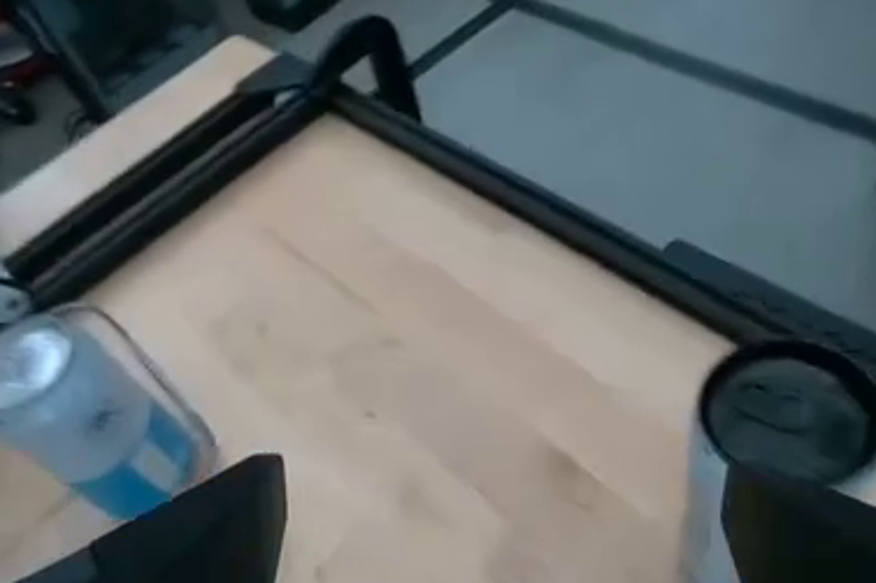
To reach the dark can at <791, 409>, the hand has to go right.
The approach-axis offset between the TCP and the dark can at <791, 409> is 4 inches.
